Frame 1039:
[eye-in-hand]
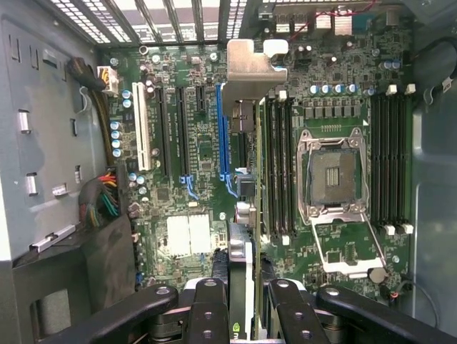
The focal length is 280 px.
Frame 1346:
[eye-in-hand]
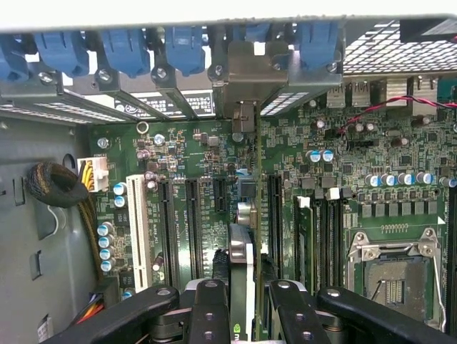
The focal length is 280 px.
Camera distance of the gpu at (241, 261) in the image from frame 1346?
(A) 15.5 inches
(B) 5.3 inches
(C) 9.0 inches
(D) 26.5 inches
(B) 5.3 inches
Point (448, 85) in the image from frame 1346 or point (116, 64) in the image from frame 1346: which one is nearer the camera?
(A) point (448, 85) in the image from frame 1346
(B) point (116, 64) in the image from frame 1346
(B) point (116, 64) in the image from frame 1346
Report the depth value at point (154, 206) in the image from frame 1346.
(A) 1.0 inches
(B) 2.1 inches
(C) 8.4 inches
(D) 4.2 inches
(C) 8.4 inches
